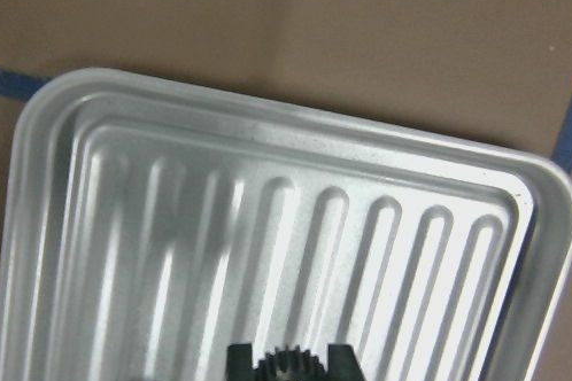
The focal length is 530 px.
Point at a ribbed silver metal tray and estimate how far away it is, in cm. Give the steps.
Pixel: (187, 220)
Endpoints: (1, 260), (552, 314)
Span in pixels = √((552 - 1)² + (314 - 260)²) = 554 px
True span ≈ 20.0 cm
Distance from the camera = focal length · true span / span in pixels = 530 · 20.0 / 554 = 19.1 cm
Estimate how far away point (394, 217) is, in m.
0.193
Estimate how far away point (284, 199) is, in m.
0.188
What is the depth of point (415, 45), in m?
0.182
